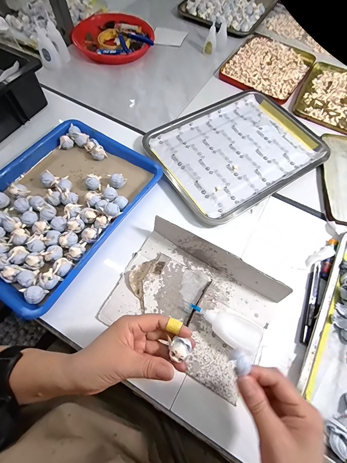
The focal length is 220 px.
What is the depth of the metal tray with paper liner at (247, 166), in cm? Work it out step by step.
Endpoints: (174, 187), (291, 114)
True size: about 29.7 cm
Size in pixels = sqrt((291 - 174)^2 + (187 - 114)^2) = 138 px
Depth = focal length * true size / size in pixels = 220 * 29.7 / 138 = 47.3 cm
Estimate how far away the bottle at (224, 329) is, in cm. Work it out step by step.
Endpoints: (187, 303), (257, 351)
True size: about 12.4 cm
Size in pixels = sqrt((257 - 187)^2 + (351 - 303)^2) = 85 px
Depth = focal length * true size / size in pixels = 220 * 12.4 / 85 = 32.1 cm
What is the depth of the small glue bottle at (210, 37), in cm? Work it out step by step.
Endpoints: (214, 22), (206, 54)
True size: about 9.2 cm
Size in pixels = sqrt((214 - 206)^2 + (54 - 22)^2) = 33 px
Depth = focal length * true size / size in pixels = 220 * 9.2 / 33 = 61.3 cm
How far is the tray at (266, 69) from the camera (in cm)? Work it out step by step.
Endpoints: (232, 54), (301, 82)
True size: about 20.5 cm
Size in pixels = sqrt((301 - 232)^2 + (82 - 54)^2) = 74 px
Depth = focal length * true size / size in pixels = 220 * 20.5 / 74 = 60.9 cm
